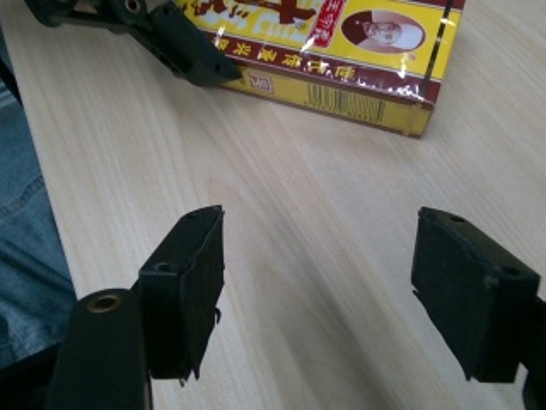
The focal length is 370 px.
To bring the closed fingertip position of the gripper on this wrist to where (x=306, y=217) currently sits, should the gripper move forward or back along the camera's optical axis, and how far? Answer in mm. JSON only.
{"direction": "forward", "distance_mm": 34}

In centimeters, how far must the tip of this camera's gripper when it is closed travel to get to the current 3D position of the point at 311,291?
3.4

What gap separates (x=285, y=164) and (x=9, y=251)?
220mm

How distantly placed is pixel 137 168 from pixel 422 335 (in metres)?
0.133

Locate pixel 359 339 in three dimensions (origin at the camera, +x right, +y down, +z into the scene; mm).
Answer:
(30, 46, 127)

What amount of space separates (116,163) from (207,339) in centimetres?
11.2

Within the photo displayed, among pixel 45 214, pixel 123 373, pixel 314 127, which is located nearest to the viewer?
pixel 123 373

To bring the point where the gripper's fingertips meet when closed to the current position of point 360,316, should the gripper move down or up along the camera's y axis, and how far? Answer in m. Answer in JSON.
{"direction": "down", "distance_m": 0.033}

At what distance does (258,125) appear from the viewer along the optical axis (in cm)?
16.5

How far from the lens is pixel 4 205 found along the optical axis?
26.9cm

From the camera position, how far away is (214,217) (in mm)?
93

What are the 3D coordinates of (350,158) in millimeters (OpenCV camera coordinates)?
(32, -19, 153)

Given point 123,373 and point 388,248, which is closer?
point 123,373

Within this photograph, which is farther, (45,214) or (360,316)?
(45,214)

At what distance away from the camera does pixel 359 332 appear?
0.128m

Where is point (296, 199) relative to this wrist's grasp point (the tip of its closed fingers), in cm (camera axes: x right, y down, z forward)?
(-0.2, -0.9, 3.8)

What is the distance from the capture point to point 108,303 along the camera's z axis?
68 mm

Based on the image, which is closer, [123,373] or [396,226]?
[123,373]

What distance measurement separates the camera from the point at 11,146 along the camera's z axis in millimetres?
286

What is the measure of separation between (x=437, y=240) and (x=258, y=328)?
74 mm

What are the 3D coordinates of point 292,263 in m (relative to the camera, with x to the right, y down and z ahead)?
(0.008, 0.022, 0.140)

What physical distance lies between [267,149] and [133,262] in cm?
7.1

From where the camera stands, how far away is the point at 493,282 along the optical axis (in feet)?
0.215

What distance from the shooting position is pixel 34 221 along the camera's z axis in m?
0.271

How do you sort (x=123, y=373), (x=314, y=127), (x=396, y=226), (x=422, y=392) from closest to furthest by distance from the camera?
(x=123, y=373)
(x=422, y=392)
(x=396, y=226)
(x=314, y=127)

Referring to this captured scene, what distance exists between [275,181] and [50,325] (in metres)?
0.177

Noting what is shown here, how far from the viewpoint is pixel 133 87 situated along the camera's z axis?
184 mm
